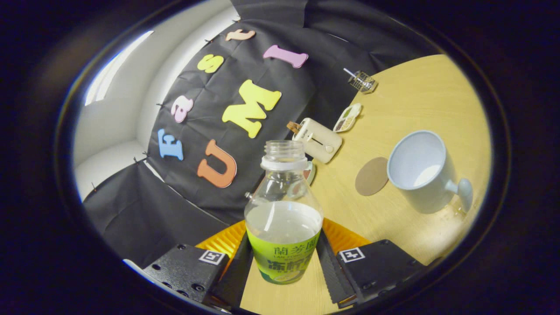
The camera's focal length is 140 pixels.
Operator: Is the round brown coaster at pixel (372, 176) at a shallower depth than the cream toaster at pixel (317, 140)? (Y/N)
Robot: Y
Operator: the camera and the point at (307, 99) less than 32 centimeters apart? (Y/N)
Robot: N
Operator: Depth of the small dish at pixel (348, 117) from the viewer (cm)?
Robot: 50.6 centimeters
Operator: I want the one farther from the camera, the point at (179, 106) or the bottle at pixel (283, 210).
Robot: the point at (179, 106)
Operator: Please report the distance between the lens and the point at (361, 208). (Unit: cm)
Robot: 22.2 centimeters
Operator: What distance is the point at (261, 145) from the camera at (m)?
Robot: 0.752 meters
